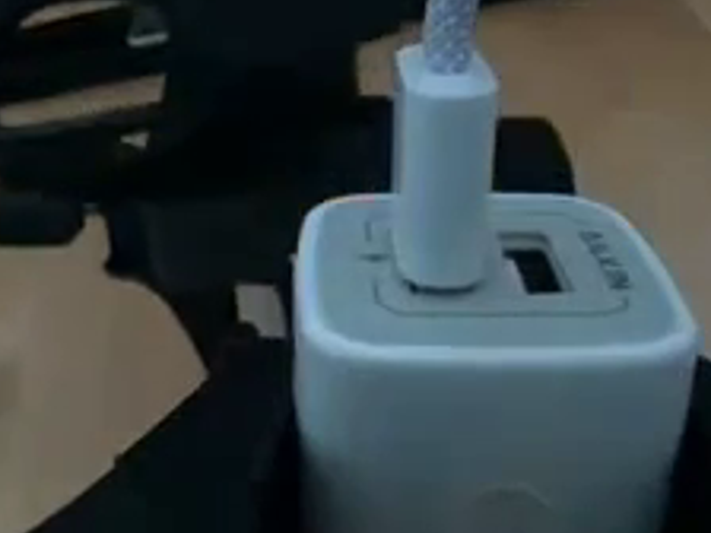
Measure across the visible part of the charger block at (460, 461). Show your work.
Physical size ≈ 2.9 cm
Endpoints: (303, 461), (674, 461)
Size in the image = 674 - 303 = 371 px
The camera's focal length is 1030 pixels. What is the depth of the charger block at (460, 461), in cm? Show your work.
Depth = focal length × physical size / size in the image = 1030 × 2.9 / 371 = 8.1 cm
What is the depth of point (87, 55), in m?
0.62
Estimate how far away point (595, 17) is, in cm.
57.8
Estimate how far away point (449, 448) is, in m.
0.08
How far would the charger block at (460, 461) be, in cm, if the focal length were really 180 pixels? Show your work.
Depth = focal length × physical size / size in the image = 180 × 2.9 / 371 = 1.4 cm
